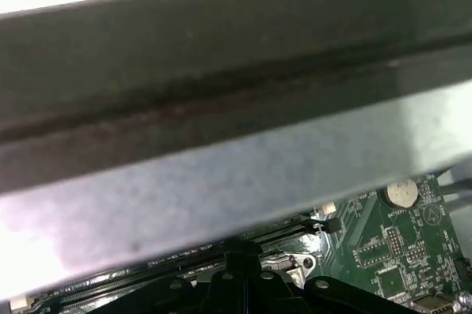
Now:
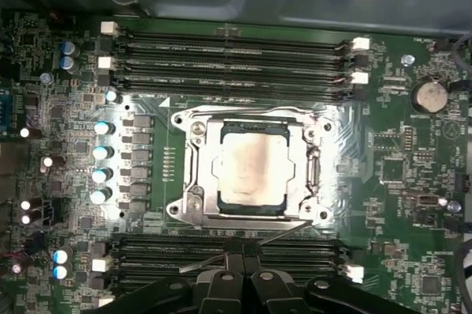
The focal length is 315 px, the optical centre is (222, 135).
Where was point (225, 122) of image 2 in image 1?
hidden
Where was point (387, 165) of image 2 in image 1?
[384, 280]
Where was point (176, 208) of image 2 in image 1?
out of view
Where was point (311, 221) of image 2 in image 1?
out of view
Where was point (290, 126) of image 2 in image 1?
hidden
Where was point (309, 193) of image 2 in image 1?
out of view
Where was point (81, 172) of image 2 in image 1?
out of view
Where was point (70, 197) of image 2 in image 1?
out of view
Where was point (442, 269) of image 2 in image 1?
out of view
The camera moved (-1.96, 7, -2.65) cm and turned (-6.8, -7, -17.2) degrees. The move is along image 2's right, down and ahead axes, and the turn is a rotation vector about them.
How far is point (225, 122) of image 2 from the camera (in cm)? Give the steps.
Match in image 1: hidden, so can't triangulate
Depth ≈ 19.5 cm
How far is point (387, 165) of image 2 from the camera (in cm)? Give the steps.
Match in image 1: (384, 280)
Lens distortion: small
Without the rotation = (384, 280) rotated by (6.8, 7, 17.2) degrees = (378, 291)
Parallax in y = 291 - 165 = 126 px
Pixels from centre = 291 - 135 = 156 px
Depth = (focal length × move down - pixels from centre × move ahead) / parallax = (315 × 7 - 156 × (-2.65)) / 126 = (2205 - (-413.4)) / 126 = 2618.4 / 126 = 20.8 cm
